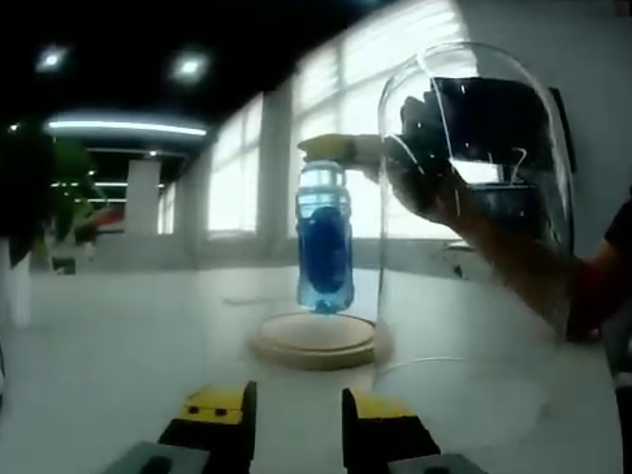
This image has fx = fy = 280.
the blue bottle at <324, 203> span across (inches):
2.4
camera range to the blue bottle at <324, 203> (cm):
30.0
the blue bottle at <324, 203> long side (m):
0.177
